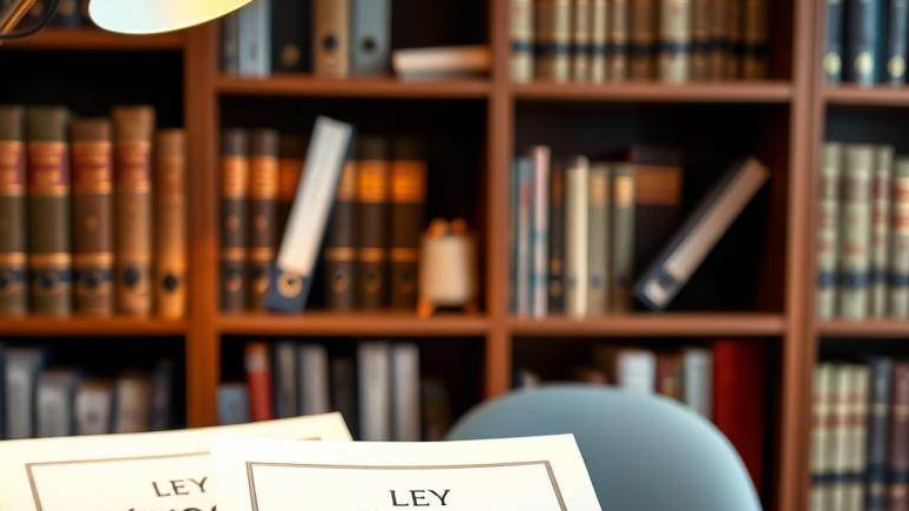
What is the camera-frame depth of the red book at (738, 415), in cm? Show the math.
Edge pixels: (759, 342), (759, 491)
Real size across the line of sight ≈ 27.1 cm
Size in the image = 491 - 342 = 149 px
Focal length ≈ 1260 px
Depth = focal length · real size / size in the image = 1260 · 27.1 / 149 = 229.2 cm
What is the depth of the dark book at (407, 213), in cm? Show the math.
Edge pixels: (408, 139), (407, 309)
Real size across the line of sight ≈ 30.3 cm
Size in the image = √((408 - 407)² + (309 - 139)²) = 170 px
Depth = focal length · real size / size in the image = 1260 · 30.3 / 170 = 224.6 cm
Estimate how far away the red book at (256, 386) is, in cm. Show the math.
Edge pixels: (255, 341), (262, 421)
Real size across the line of sight ≈ 13.9 cm
Size in the image = √((262 - 255)² + (421 - 341)²) = 80 px
Depth = focal length · real size / size in the image = 1260 · 13.9 / 80 = 218.9 cm
